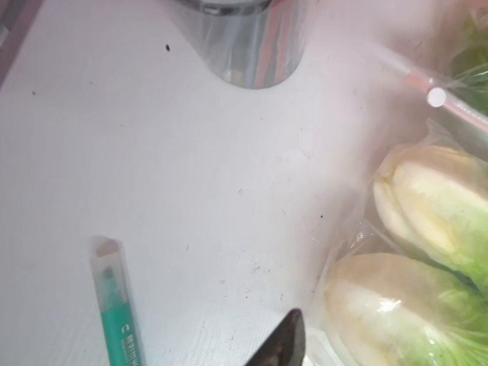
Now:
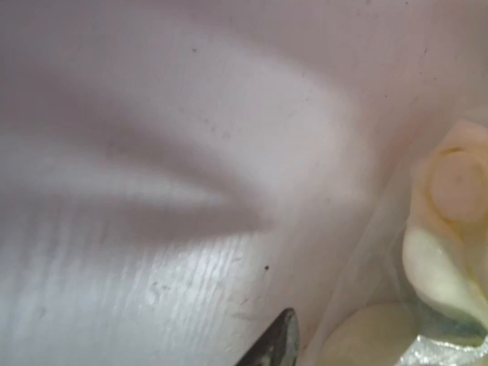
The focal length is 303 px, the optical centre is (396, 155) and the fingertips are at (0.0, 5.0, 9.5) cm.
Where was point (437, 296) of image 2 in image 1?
[397, 232]
